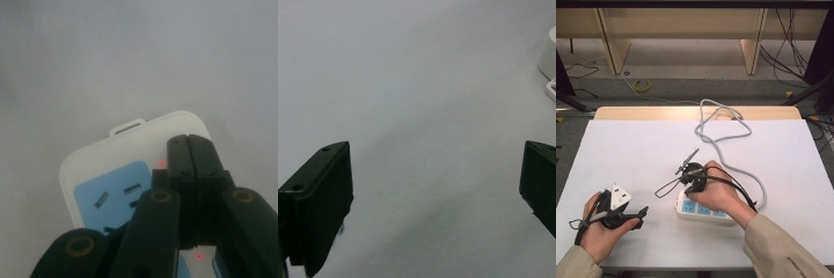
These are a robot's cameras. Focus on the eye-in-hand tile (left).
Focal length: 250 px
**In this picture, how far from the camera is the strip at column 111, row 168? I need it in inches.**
5 inches

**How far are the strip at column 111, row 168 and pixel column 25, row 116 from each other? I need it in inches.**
3 inches

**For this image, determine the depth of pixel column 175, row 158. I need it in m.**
0.08 meters

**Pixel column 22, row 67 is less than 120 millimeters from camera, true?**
nope

